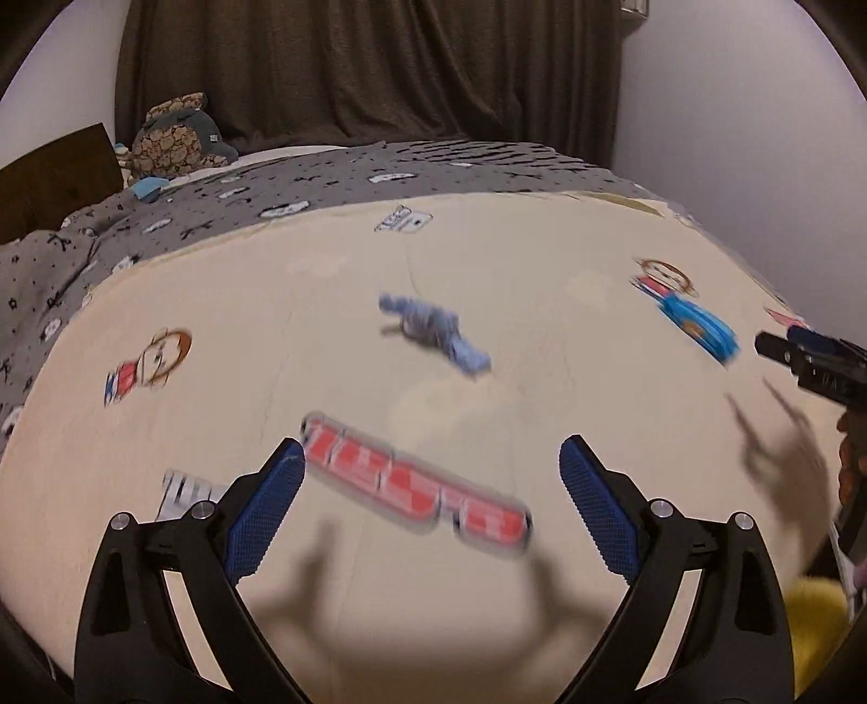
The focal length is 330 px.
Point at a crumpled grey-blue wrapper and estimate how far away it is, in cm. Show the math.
Position in the image: (434, 336)
Endpoints: (382, 294), (491, 363)
Size in the image = √((491 − 382)² + (363 − 294)²) = 129 px
Physical size ≈ 9.6 cm
Distance = focal length × physical size / size in the image = 330 × 9.6 / 129 = 24.6 cm
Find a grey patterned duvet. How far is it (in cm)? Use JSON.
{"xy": [325, 184], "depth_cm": 59.9}
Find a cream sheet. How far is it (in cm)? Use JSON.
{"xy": [271, 325], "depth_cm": 27.6}
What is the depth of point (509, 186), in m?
0.56
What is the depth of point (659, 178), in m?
1.25
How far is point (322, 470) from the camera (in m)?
0.17
